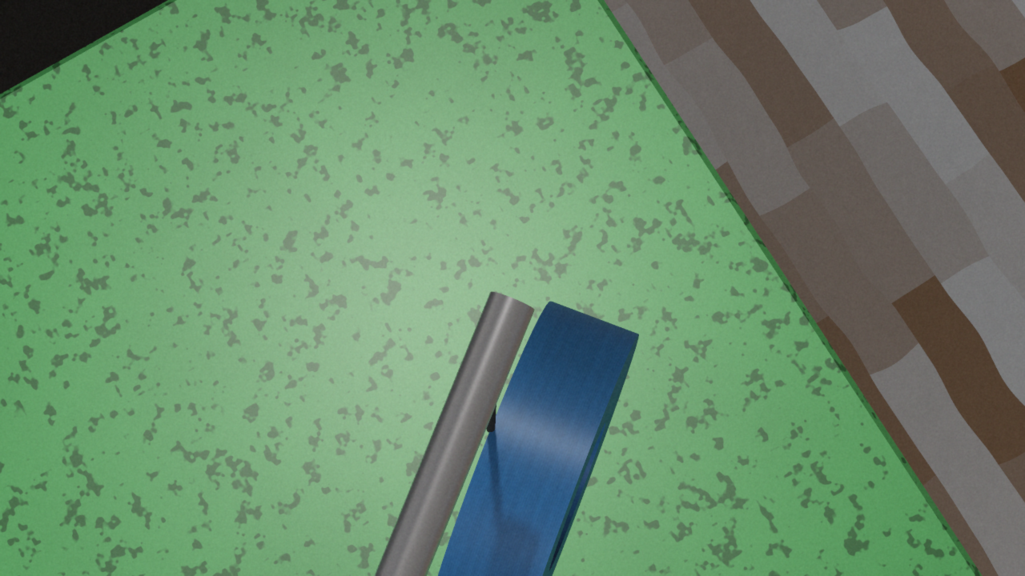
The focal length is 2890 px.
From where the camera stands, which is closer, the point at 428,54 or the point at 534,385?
the point at 534,385

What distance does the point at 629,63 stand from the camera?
783mm

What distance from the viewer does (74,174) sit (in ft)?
2.535

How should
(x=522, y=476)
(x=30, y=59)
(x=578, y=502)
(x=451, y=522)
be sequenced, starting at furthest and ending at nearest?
(x=30, y=59) > (x=451, y=522) > (x=578, y=502) > (x=522, y=476)

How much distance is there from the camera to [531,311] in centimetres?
48.3

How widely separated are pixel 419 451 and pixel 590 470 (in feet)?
0.517

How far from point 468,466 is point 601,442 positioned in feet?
0.420

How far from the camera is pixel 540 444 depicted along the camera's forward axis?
54.9cm

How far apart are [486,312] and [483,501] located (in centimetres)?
7.5

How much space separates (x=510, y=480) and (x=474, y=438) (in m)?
0.070

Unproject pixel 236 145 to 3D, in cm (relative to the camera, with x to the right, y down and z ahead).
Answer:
(-7.4, -3.8, 77.5)

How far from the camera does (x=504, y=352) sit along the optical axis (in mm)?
481

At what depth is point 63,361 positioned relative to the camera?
0.760 metres

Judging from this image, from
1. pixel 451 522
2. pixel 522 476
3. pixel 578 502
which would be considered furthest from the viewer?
pixel 451 522

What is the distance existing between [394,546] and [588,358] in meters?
0.095

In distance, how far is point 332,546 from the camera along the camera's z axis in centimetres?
74.8

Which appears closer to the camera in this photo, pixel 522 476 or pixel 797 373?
pixel 522 476

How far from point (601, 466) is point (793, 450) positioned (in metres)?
0.051

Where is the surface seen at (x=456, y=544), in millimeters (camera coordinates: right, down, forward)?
(-11, 49, 551)

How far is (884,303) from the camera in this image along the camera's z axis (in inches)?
56.43

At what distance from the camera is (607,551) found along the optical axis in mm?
749

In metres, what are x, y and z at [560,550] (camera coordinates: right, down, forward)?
(0.010, 0.054, 0.599)
